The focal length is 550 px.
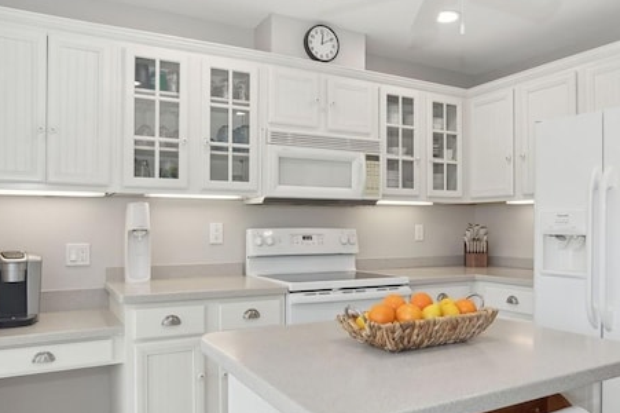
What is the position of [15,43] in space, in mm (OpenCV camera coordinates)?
(-1362, -755, 2723)

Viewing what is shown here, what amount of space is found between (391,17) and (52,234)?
7.45 feet

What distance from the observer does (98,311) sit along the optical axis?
300 centimetres

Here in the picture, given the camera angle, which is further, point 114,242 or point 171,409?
point 114,242

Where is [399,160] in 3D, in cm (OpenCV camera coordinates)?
(60, -31, 367)

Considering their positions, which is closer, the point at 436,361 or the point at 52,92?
the point at 436,361

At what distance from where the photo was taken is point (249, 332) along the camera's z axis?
5.41ft

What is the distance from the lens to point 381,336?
1.33m

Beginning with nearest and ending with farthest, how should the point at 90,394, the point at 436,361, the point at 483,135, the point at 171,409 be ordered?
the point at 436,361 < the point at 171,409 < the point at 90,394 < the point at 483,135

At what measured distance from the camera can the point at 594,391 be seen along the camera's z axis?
4.87ft

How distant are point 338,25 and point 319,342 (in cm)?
253

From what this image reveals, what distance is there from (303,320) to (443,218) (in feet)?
6.00

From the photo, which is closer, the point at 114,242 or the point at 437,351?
the point at 437,351

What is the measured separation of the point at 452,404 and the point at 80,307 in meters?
2.54

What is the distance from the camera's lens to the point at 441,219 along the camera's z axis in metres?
4.24

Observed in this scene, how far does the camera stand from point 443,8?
316cm

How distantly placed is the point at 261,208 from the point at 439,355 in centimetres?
233

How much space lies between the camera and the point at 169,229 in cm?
328

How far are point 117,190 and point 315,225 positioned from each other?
131cm

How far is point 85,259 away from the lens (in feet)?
10.1

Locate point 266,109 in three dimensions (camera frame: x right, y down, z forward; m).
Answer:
(-0.25, -0.56, 3.23)

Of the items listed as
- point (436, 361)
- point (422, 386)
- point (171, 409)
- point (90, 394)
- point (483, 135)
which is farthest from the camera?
point (483, 135)

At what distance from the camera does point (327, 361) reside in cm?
129
